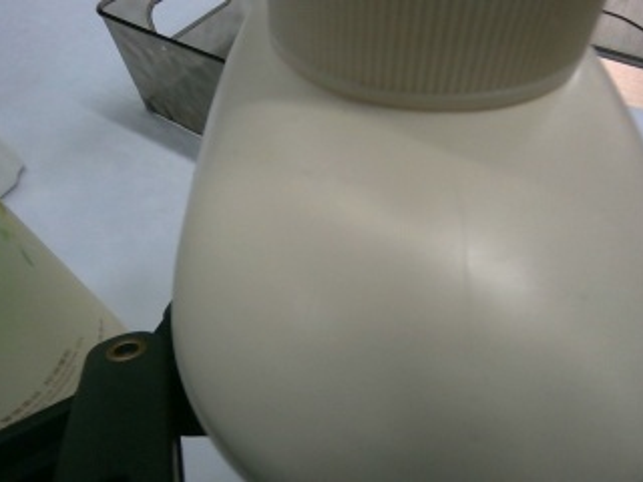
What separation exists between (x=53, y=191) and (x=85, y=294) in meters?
0.140

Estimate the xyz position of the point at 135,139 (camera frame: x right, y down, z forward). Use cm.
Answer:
(-13.2, -7.2, 31.4)

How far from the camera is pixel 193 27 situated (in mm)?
274

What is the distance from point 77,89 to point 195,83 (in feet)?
0.482

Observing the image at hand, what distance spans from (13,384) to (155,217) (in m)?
0.142

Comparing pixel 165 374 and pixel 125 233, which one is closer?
pixel 165 374

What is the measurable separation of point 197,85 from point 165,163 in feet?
0.204

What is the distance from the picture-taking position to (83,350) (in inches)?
6.81

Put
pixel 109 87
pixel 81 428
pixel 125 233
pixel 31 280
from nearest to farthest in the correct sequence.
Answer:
pixel 81 428, pixel 31 280, pixel 125 233, pixel 109 87

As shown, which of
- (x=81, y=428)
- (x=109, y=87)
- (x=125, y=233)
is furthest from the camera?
(x=109, y=87)

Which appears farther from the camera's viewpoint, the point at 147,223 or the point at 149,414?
the point at 147,223

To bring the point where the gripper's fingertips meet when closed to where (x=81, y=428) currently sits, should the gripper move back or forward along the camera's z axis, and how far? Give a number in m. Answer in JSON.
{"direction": "back", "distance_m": 0.050}

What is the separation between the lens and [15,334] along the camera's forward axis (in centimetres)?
14.0

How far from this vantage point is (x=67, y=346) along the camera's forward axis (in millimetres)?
164

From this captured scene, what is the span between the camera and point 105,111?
0.332 meters

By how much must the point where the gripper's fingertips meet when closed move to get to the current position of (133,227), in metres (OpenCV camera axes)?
(-0.127, -0.014, 0.158)

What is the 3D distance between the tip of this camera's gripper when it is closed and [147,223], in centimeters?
19.9

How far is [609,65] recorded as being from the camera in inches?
14.89

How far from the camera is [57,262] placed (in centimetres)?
17.1

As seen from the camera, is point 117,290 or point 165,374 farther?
point 117,290

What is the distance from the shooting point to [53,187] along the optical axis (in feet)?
0.952

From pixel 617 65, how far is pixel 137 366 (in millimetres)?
460

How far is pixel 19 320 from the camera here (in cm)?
14.0

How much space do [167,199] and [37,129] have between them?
0.129 m

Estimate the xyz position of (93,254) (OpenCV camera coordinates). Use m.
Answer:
(-0.134, 0.008, 0.260)

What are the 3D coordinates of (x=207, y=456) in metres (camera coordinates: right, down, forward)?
(-0.051, 0.097, 0.196)

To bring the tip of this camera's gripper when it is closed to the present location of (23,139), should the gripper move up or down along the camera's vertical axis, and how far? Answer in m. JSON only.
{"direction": "up", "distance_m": 0.079}
